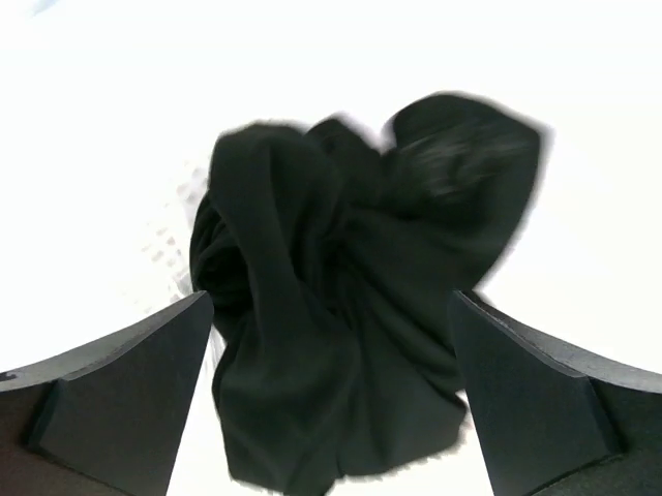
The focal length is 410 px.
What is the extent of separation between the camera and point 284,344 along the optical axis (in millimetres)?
199

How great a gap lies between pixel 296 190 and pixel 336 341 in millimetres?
85

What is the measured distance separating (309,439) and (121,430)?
0.13 meters

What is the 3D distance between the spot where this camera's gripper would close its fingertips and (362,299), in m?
0.10

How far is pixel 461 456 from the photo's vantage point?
0.38 metres

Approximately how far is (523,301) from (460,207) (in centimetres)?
20.4

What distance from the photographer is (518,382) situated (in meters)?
0.09

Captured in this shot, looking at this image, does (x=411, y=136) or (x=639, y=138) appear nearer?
(x=411, y=136)

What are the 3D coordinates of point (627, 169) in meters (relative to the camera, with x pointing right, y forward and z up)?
(0.332, 0.453, 0.095)

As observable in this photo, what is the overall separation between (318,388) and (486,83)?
0.34 m

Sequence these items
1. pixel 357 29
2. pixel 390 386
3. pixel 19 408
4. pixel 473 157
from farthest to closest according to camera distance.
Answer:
pixel 357 29
pixel 473 157
pixel 390 386
pixel 19 408

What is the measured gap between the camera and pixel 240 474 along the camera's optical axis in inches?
8.65

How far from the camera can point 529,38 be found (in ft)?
1.35

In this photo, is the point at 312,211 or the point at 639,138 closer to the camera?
the point at 312,211

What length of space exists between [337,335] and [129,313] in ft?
0.55

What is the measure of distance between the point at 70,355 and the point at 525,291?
40.3cm

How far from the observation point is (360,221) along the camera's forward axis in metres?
0.25

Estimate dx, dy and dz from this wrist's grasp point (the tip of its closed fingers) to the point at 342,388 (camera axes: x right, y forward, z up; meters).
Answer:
(0.006, 0.048, -0.048)

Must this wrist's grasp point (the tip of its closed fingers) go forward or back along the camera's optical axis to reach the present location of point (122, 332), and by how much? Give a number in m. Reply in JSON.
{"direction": "back", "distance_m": 0.046}

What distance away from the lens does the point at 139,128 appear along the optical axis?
11.12 inches

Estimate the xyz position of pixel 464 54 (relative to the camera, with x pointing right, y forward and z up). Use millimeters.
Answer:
(126, 385, 192)

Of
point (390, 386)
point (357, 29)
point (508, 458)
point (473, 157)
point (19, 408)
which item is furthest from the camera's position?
point (357, 29)

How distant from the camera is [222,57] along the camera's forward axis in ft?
0.99

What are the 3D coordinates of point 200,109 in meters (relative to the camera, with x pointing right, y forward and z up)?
(-0.098, 0.296, 0.107)

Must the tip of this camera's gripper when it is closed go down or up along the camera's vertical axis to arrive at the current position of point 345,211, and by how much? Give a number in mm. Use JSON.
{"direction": "up", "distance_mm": 44}

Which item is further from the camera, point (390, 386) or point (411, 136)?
point (411, 136)

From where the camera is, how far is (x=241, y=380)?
20.0 centimetres
